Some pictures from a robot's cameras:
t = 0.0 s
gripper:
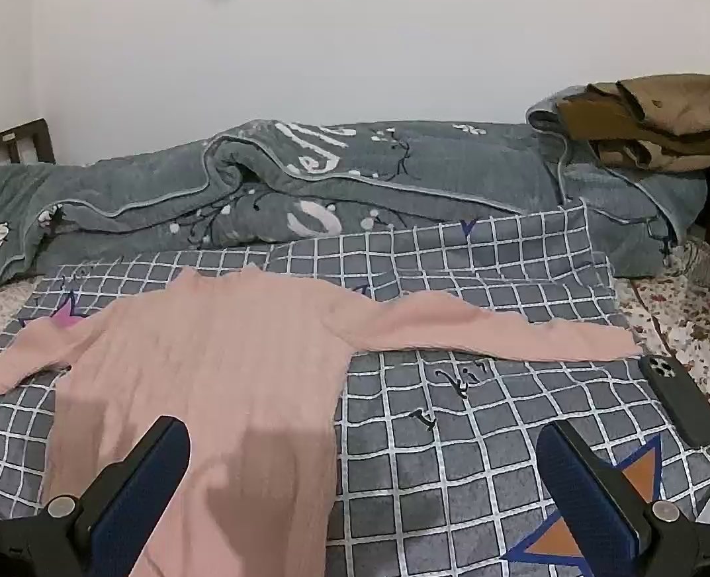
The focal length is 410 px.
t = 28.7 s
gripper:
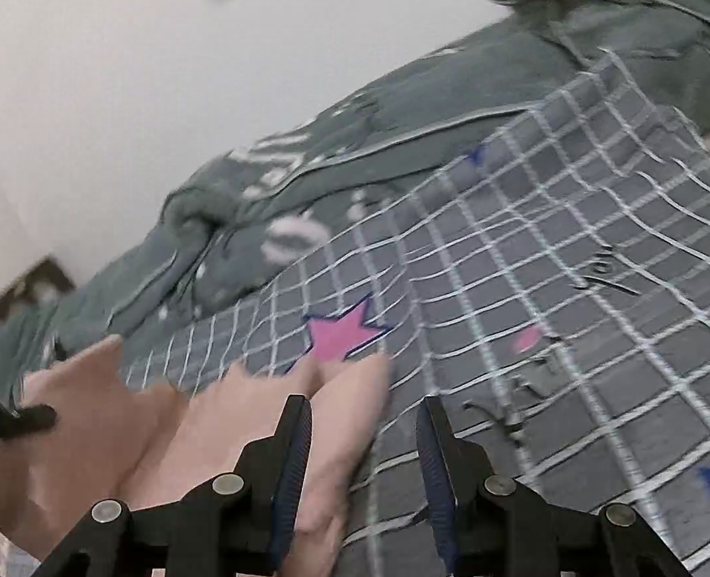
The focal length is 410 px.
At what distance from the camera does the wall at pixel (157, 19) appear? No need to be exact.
75 cm.
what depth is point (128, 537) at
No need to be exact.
6 cm.
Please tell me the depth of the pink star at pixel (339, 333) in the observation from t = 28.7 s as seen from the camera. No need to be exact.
40 cm.
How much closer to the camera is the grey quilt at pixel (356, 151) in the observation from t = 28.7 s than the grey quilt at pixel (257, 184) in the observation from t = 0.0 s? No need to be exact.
22 cm.
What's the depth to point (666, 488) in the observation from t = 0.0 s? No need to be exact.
27 cm.
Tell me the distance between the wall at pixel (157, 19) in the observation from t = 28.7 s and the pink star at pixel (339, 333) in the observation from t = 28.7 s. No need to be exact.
91 cm.
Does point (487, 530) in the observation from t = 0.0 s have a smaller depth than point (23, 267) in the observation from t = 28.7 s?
Yes.
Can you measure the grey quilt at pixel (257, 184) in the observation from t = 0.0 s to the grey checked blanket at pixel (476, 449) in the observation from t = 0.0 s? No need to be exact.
60 cm.
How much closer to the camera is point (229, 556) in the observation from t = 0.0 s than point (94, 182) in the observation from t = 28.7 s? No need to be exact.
72 cm.
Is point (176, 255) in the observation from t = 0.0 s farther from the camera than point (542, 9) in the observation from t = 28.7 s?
Yes.
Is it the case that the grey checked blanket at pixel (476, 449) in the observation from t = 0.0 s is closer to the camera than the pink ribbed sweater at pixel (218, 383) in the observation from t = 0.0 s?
Yes.
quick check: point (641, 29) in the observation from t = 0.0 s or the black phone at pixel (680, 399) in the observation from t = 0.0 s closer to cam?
The black phone at pixel (680, 399) in the observation from t = 0.0 s.
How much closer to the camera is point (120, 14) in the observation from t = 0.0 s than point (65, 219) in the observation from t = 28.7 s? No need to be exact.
20 cm.
